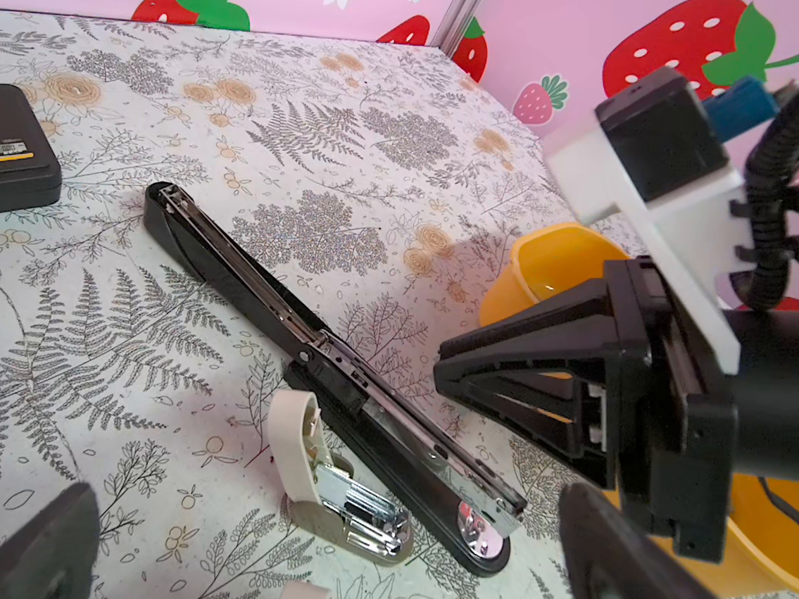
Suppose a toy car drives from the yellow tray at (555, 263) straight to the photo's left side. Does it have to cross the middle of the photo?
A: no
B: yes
B
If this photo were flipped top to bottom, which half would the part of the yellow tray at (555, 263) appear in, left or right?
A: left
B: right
B
